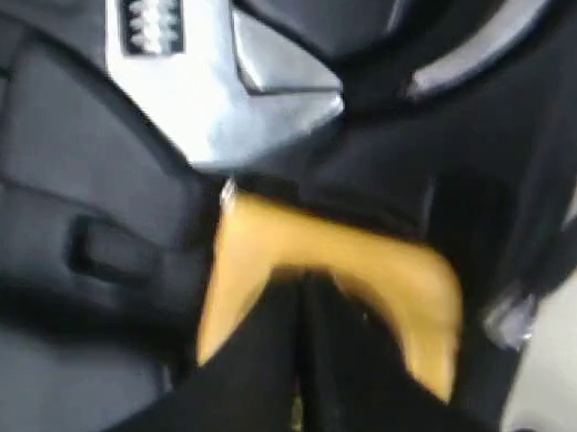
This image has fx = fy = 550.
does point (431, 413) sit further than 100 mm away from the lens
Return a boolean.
False
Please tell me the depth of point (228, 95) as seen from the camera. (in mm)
115 mm.
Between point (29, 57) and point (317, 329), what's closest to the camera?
Point (317, 329).
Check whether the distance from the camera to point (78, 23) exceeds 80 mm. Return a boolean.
True
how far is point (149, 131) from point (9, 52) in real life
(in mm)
50 mm.
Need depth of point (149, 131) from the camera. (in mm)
121 mm.
